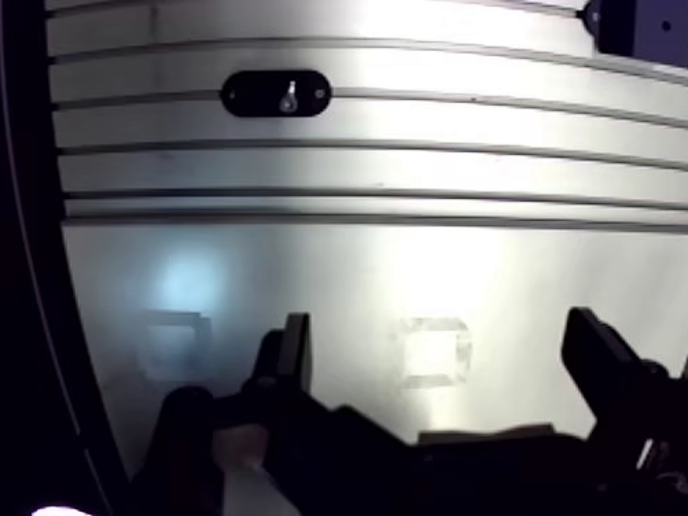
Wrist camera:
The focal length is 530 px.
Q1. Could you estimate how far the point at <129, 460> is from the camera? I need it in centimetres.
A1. 66.0 cm

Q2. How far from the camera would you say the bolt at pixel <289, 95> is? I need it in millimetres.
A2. 444 mm

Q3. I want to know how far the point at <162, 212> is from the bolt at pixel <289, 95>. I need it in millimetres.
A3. 191 mm

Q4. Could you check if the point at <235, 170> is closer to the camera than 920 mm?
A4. yes

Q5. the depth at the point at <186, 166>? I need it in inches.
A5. 20.2 in

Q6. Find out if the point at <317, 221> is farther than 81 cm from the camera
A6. no

